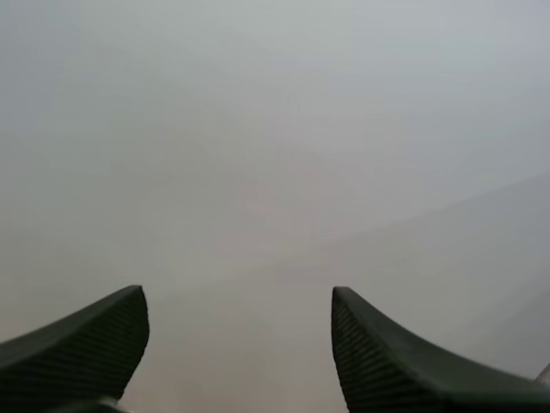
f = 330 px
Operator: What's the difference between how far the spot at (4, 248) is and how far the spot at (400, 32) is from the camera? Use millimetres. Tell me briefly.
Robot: Relative to the spot at (400, 32), the spot at (4, 248) is further back by 121 millimetres.
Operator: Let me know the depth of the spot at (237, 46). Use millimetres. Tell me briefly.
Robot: In this image, the depth of the spot at (237, 46) is roughly 288 millimetres.
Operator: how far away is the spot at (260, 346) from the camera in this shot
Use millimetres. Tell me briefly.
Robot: The estimated depth of the spot at (260, 346) from the camera is 450 millimetres.
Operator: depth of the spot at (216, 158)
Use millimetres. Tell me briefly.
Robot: Along the camera's viewing axis, the spot at (216, 158) is 334 millimetres out.
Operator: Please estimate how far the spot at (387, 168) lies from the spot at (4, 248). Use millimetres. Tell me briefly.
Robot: The estimated distance from the spot at (4, 248) to the spot at (387, 168) is 452 millimetres.
